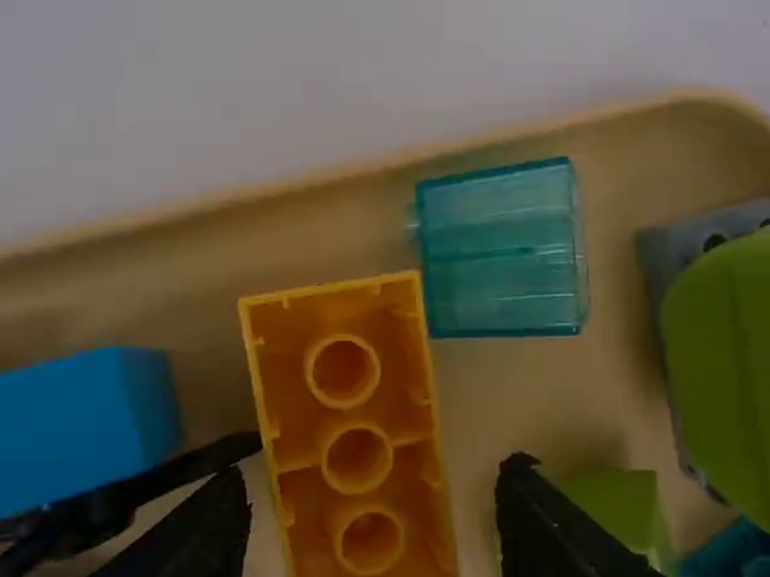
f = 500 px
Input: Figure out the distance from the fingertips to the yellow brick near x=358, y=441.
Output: 0.6 in
